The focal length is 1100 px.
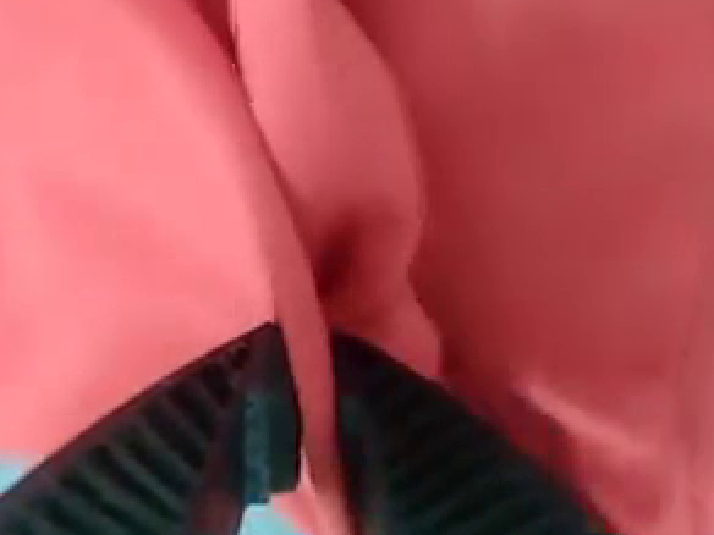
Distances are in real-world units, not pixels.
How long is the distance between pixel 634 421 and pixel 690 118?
0.040 meters

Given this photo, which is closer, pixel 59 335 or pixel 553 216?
pixel 553 216

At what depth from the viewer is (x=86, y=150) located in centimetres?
12.4

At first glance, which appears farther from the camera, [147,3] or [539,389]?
[539,389]

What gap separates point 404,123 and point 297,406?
3.4 cm

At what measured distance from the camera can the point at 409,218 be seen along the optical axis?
0.122m

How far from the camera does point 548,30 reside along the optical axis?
4.21 inches

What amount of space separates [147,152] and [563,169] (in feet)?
0.150

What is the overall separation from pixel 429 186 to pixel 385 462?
0.031m

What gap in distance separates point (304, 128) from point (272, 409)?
0.030 meters

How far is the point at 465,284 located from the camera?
127mm

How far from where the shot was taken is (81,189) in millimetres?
128

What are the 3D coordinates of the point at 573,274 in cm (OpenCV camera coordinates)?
(2.4, 0.1, 12.4)

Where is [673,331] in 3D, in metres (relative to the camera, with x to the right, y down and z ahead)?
(0.036, 0.007, 0.125)

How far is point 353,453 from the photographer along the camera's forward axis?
0.116 meters

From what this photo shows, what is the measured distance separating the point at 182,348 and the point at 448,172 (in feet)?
0.141

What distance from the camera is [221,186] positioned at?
0.403 ft

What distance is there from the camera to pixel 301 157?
118 millimetres

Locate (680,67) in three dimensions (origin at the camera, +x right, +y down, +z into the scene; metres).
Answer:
(0.032, -0.020, 0.107)

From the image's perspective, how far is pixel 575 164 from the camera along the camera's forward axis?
0.115 meters
